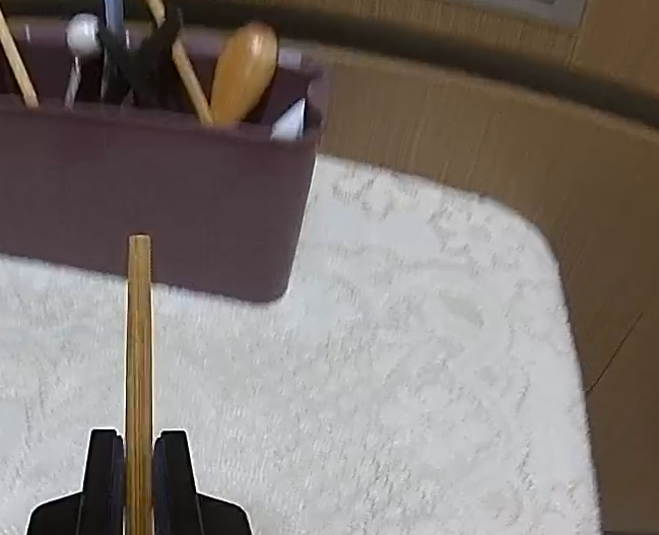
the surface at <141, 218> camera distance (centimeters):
30
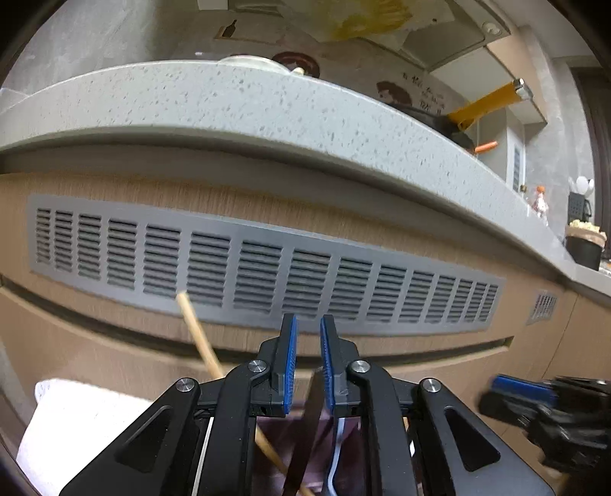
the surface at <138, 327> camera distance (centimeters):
15
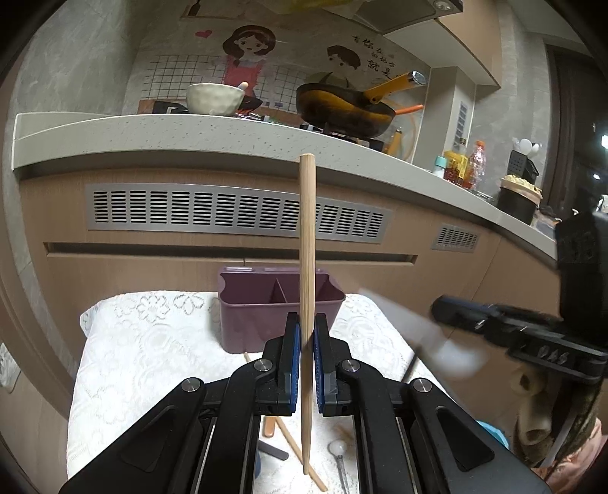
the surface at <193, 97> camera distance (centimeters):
31
